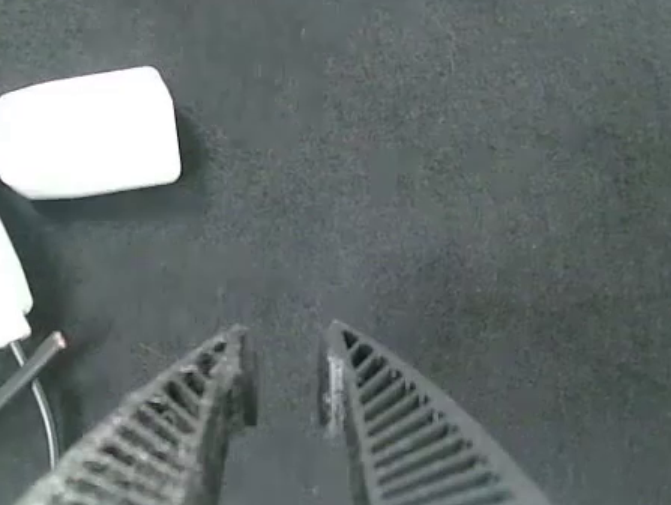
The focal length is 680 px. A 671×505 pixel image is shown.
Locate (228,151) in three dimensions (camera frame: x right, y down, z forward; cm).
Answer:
(-3.4, -3.2, 21.6)

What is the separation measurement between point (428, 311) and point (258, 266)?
5.4 centimetres

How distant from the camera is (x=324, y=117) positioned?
223 mm

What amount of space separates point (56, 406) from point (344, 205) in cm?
10.4

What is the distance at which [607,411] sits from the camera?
21.1 cm

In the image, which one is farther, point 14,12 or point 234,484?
point 14,12

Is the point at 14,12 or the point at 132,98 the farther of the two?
the point at 14,12

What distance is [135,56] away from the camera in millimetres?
220

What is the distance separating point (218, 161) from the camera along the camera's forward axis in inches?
8.45

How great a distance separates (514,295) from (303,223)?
0.070m

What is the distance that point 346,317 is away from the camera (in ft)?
0.681

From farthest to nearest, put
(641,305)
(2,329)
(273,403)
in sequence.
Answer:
(641,305) > (273,403) > (2,329)

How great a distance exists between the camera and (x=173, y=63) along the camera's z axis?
0.724 ft

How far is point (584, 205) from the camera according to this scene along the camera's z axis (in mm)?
228

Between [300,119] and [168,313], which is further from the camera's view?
[300,119]

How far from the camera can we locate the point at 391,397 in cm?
11.1

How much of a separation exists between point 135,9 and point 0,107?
0.192 feet

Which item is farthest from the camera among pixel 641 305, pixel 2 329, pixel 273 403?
pixel 641 305

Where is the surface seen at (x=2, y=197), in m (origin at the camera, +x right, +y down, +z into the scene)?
(-0.100, -0.016, 0.203)

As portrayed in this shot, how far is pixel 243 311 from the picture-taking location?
0.204 metres

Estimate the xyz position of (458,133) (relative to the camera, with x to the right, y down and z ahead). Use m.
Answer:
(0.041, -0.040, 0.228)

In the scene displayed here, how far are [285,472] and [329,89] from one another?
122mm
